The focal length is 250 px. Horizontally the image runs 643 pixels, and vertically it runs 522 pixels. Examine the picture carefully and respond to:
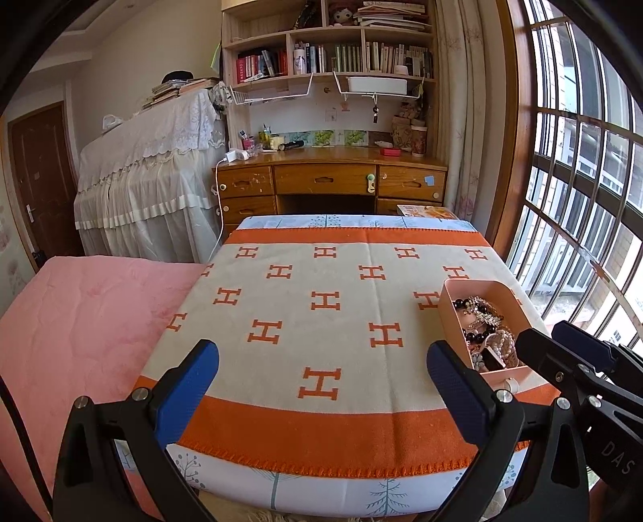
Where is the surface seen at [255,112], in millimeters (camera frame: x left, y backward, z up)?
(438, -1381, 1082)

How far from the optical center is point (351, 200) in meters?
1.208

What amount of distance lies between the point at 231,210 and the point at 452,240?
110.8cm

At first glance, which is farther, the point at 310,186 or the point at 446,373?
the point at 310,186

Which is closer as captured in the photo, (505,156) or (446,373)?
(446,373)

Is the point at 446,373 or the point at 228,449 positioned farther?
the point at 228,449

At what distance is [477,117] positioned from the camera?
2.480ft

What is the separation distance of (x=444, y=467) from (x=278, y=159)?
49.15 inches

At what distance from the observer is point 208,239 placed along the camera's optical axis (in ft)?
4.364

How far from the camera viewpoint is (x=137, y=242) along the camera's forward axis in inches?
51.32

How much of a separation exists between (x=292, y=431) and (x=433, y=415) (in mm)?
160

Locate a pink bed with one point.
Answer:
[80, 321]

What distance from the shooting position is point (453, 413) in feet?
0.246

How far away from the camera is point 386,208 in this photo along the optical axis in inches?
44.96

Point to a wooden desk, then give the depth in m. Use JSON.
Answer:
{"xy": [333, 176], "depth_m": 1.099}

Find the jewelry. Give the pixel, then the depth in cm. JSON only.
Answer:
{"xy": [484, 329], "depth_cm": 30.8}

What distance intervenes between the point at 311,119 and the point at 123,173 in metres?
1.311

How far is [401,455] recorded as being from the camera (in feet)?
0.639

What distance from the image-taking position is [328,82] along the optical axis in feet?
3.732

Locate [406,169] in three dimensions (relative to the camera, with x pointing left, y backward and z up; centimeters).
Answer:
(-39.7, -101.9, 47.2)
